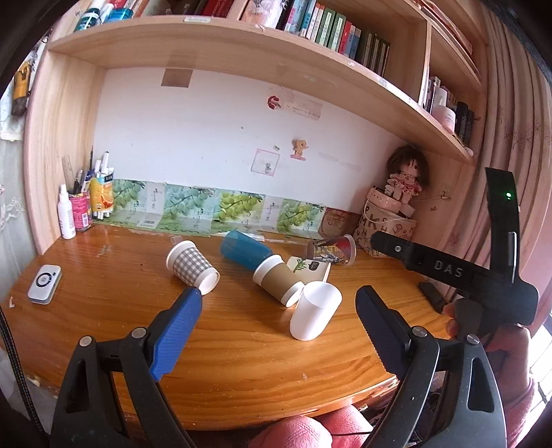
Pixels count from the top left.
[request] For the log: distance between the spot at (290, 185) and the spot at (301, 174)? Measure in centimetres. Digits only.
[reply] 4.8
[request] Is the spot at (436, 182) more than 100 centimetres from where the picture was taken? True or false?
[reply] false
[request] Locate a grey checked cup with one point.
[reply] (191, 266)
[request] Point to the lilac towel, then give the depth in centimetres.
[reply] lilac towel not visible
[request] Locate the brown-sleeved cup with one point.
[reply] (278, 279)
